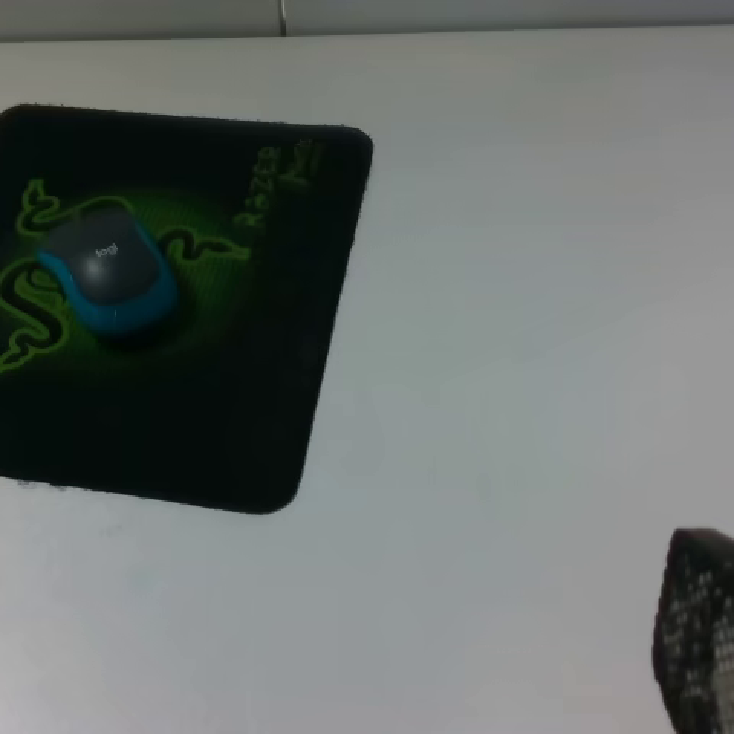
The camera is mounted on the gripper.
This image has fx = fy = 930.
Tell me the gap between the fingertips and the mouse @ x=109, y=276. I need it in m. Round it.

The mouse @ x=109, y=276 is 0.36 m away.

